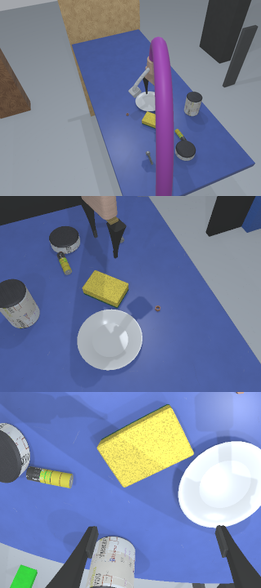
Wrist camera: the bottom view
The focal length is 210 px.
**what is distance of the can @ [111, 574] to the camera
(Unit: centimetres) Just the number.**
29.6

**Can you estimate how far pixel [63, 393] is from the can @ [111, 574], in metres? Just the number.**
0.257

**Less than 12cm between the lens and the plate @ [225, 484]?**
No.

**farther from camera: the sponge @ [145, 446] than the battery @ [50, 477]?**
No.

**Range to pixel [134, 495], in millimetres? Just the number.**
318

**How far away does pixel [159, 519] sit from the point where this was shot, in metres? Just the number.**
0.341

